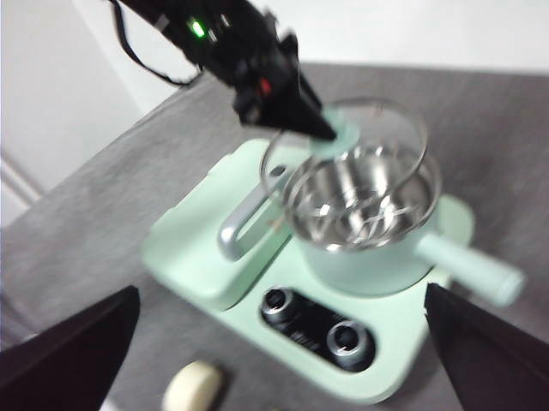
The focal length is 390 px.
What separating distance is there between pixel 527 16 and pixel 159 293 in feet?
2.32

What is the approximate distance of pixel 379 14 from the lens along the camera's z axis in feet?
2.46

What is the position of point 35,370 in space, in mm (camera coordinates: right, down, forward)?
(-50, 34, 78)

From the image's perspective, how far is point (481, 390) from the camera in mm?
93

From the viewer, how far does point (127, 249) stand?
0.64 m

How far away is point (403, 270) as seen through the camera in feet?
1.19

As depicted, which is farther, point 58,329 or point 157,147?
point 157,147

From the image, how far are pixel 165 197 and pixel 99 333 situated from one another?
2.085 feet

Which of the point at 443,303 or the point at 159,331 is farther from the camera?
the point at 159,331

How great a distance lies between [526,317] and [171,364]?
397 mm

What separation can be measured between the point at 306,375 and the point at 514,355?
31.4 centimetres

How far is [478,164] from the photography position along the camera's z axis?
54.7 cm

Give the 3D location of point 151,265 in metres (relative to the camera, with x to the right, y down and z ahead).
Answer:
(-0.162, 0.076, 0.483)

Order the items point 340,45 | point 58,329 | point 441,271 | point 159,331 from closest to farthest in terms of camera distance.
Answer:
1. point 58,329
2. point 441,271
3. point 159,331
4. point 340,45

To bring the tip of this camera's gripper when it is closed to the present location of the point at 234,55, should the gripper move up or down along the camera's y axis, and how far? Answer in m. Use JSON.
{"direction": "up", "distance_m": 0.152}

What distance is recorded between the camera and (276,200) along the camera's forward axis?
0.47m

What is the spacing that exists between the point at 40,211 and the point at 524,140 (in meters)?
0.89

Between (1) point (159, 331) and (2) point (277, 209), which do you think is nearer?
(2) point (277, 209)

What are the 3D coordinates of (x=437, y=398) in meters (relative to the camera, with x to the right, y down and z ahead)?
(0.147, 0.183, 0.365)

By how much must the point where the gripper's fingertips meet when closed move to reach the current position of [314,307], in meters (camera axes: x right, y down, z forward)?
(0.033, 0.079, 0.281)

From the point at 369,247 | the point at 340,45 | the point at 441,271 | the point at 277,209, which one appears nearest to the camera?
the point at 369,247

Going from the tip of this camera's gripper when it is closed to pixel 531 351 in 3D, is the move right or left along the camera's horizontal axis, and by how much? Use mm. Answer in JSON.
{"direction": "right", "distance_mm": 51}

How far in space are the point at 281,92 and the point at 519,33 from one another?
0.52m

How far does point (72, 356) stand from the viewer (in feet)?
0.29

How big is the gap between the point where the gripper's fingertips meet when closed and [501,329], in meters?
0.06

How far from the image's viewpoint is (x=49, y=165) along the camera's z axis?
144.1 centimetres

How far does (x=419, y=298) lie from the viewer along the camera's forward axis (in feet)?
1.24
